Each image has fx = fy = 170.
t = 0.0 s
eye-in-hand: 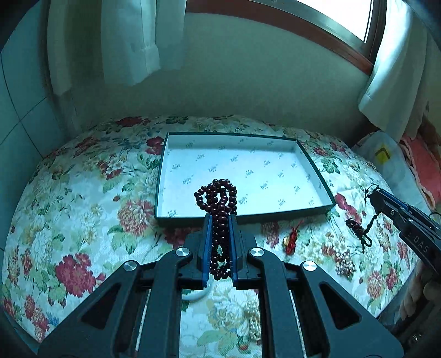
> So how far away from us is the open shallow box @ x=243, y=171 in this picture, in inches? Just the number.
14.0
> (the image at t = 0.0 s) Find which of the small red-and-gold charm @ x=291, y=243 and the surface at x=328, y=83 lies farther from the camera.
surface at x=328, y=83
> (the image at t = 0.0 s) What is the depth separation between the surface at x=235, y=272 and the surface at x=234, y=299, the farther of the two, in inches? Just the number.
4.8
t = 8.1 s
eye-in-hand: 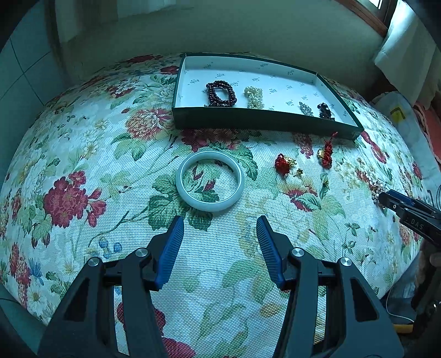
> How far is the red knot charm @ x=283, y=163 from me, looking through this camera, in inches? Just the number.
7.2
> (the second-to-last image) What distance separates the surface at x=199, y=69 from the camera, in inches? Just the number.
18.2
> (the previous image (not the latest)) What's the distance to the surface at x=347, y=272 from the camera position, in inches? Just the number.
8.4
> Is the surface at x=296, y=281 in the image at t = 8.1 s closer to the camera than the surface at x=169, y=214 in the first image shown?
yes
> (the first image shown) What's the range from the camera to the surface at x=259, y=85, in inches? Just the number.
20.5
